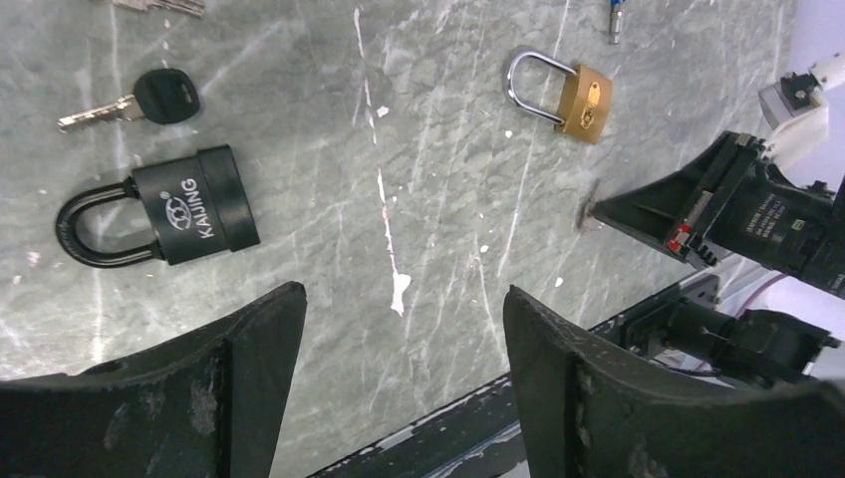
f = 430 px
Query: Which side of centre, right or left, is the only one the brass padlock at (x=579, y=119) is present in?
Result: Right.
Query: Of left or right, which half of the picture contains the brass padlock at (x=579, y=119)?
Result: Right.
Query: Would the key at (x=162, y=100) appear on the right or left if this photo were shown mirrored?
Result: Right.
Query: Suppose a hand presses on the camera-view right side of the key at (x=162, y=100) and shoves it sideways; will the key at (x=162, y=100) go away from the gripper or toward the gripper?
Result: Away from the gripper.
